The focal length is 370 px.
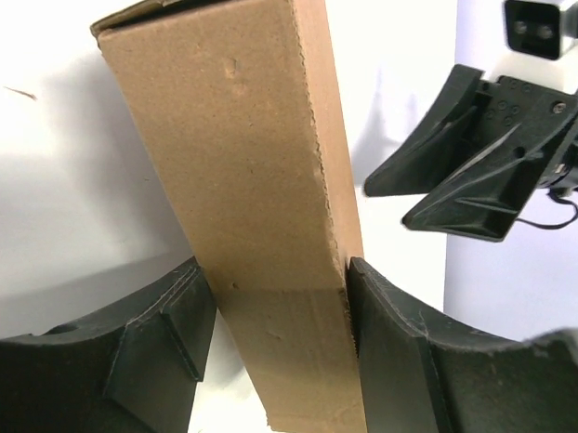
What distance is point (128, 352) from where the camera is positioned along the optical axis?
0.229 ft

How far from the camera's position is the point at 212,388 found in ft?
0.620

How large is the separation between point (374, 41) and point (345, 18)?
0.056 metres

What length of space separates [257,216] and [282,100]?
3.5 centimetres

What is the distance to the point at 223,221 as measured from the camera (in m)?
0.111

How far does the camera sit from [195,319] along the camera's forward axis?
0.113 meters

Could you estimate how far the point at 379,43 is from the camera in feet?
1.094

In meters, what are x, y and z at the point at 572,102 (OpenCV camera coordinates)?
(0.170, -0.068, 0.213)

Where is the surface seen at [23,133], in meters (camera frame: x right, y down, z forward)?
(-0.085, -0.026, 0.116)

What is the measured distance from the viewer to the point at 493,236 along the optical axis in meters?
0.248

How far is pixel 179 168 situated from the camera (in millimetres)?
103

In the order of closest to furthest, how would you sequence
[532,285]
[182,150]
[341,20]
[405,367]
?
[405,367], [182,150], [341,20], [532,285]

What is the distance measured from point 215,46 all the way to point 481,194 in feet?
0.706

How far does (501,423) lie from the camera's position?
4.3 cm

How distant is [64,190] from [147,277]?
0.157 ft

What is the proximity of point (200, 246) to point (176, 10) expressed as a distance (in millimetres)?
67

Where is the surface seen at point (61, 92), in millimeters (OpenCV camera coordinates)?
(-78, -42, 125)

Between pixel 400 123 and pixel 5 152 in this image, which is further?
pixel 400 123

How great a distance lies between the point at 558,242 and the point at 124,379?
2.154 feet

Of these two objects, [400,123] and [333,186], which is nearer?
[333,186]

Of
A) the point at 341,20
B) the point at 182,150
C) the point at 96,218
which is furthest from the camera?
the point at 341,20

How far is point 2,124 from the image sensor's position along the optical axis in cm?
11.2

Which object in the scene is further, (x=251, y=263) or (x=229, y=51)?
(x=251, y=263)
